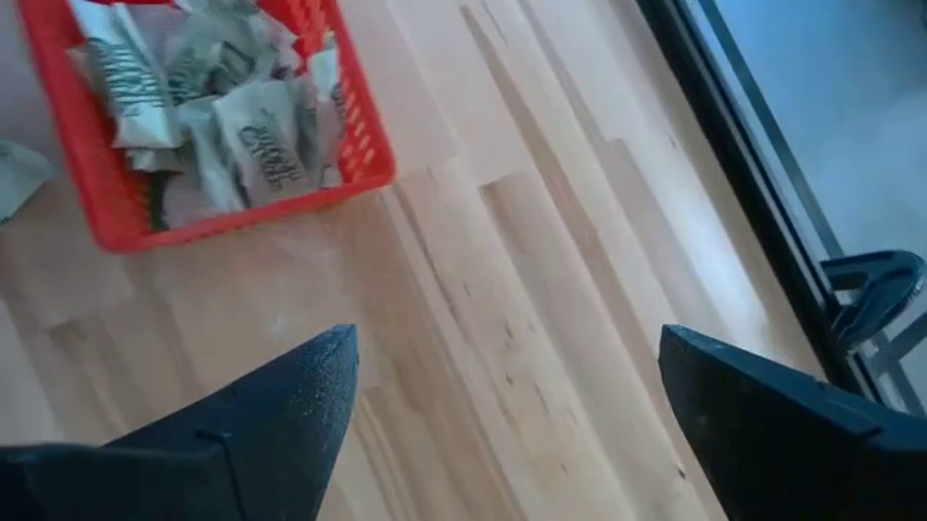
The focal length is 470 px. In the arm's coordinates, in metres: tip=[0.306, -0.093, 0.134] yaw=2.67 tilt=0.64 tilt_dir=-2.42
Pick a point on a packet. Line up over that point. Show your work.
Packet: at (255, 110)
Spot straight below the gripper: (416, 359)
Error right in the picture ≈ -0.083 m
Error up in the picture ≈ 0.105 m
Picture right, in the arm's axes = (cos(yaw), sin(yaw)) = (cos(2.67), sin(2.67)) = (-0.891, 0.454)
Picture up, in the arm's axes = (-sin(yaw), cos(yaw)) = (-0.454, -0.891)
Move = error right × picture right + error up × picture up = -0.083 × (-0.891, 0.454) + 0.105 × (-0.454, -0.891) = (0.026, -0.131) m
Goal = tip + move = (0.306, -0.093) + (0.026, -0.131) = (0.332, -0.224) m
Length of the move = √(0.026² + (-0.131)²) = 0.134 m
Lined up already (within 0.02 m)? 0.134 ≥ 0.02, so no
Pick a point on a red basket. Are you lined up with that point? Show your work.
Red basket: at (110, 185)
Spot straight below the gripper: (416, 359)
Error right in the picture ≈ -0.129 m
Error up in the picture ≈ 0.062 m
Picture right, in the arm's axes = (cos(yaw), sin(yaw)) = (cos(2.67), sin(2.67)) = (-0.891, 0.454)
Picture up, in the arm's axes = (-sin(yaw), cos(yaw)) = (-0.454, -0.891)
Move = error right × picture right + error up × picture up = -0.129 × (-0.891, 0.454) + 0.062 × (-0.454, -0.891) = (0.087, -0.114) m
Goal = tip + move = (0.306, -0.093) + (0.087, -0.114) = (0.393, -0.207) m
Length of the move = √(0.087² + (-0.114)²) = 0.143 m
Lined up (within 0.02 m)? 0.143 ≥ 0.02, so no
